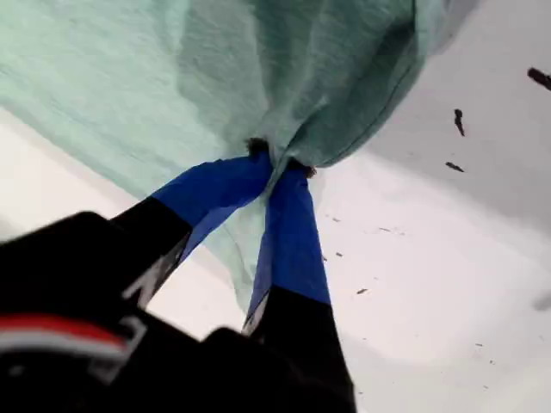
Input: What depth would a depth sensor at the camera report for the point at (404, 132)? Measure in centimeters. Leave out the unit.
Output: 16.0
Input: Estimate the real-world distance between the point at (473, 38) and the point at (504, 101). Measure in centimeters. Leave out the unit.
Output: 2.3
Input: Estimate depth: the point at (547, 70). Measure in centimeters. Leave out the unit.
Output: 12.9
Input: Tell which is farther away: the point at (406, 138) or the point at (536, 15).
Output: point at (406, 138)
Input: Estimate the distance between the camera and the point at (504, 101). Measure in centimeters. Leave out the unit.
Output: 13.9
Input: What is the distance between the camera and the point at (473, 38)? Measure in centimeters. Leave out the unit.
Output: 13.2
